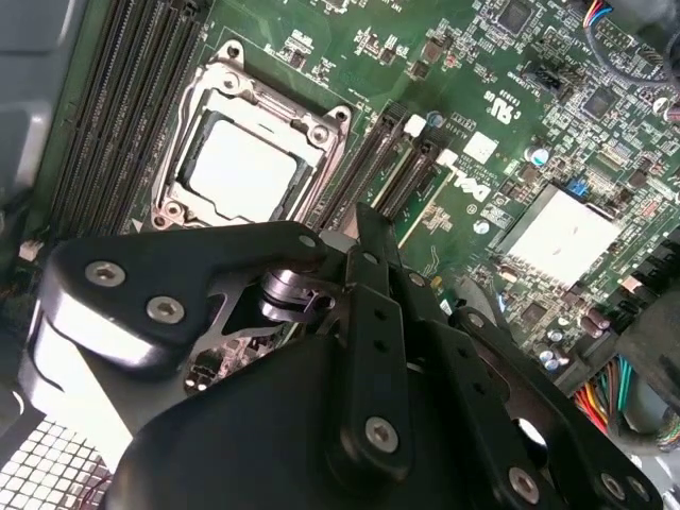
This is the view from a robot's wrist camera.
Operator: What's the depth to pixel (558, 338)? [cm] Round it. Write numbers in words.
Robot: twenty-five centimetres
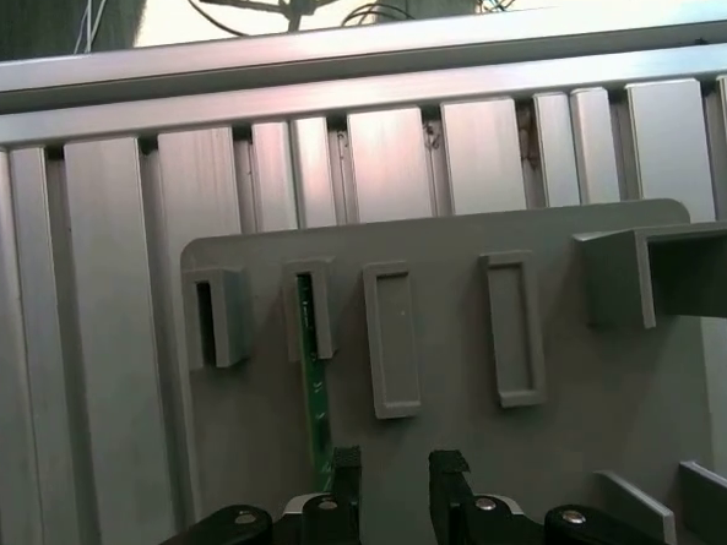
Operator: What's the depth to pixel (389, 45)? [cm] Round it. Write numbers in words.
Robot: twenty centimetres
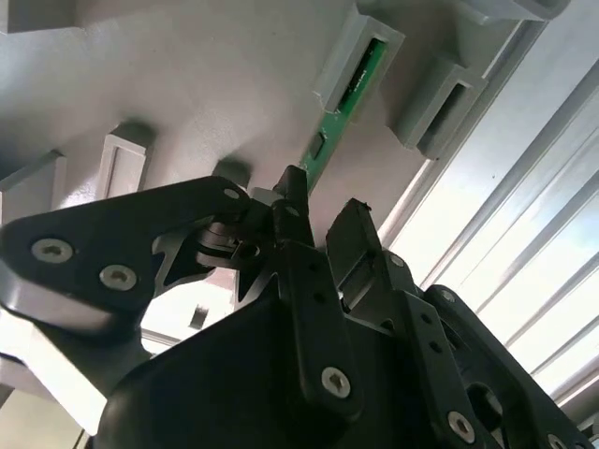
Operator: What's the depth to pixel (596, 246)? [cm] Round it. Write numbers in words.
Robot: twenty-one centimetres
